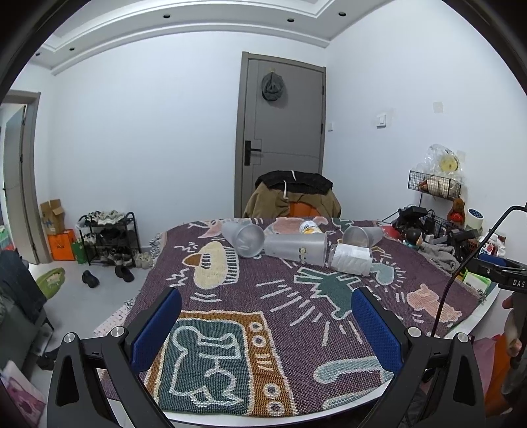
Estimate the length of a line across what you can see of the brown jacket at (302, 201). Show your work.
Physical size ≈ 58.2 cm
Endpoints: (249, 200), (338, 202)
Apparent size = √((338 - 249)² + (202 - 200)²) = 89 px
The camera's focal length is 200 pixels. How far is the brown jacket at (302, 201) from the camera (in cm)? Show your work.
Distance from the camera = focal length · physical size / apparent size = 200 · 58.2 / 89 = 130.8 cm
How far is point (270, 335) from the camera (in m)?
0.28
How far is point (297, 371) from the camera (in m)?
0.22
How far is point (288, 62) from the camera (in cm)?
150.7
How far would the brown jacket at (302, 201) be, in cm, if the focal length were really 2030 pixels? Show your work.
Distance from the camera = focal length · physical size / apparent size = 2030 · 58.2 / 89 = 1327.5 cm
